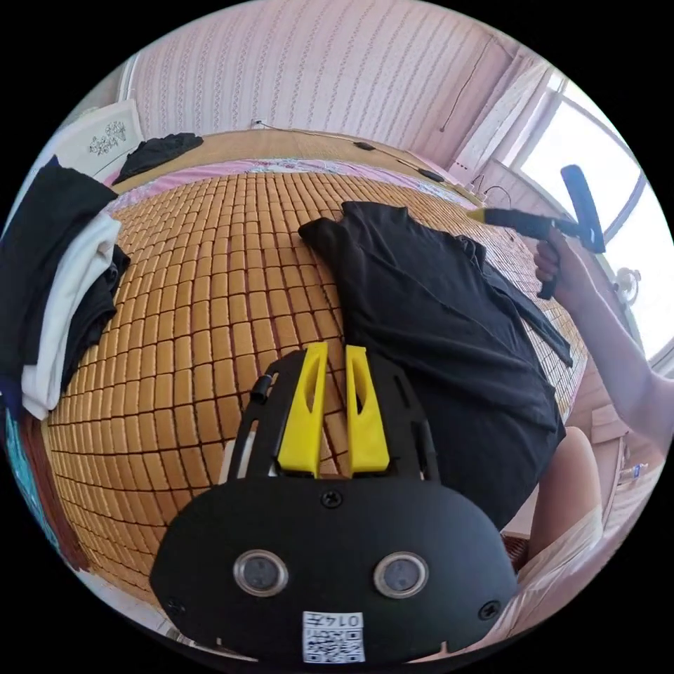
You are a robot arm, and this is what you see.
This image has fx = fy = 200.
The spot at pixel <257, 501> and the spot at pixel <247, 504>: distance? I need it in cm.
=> 0.3
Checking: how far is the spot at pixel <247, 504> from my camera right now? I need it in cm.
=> 4.1
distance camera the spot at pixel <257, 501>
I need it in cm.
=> 4.2
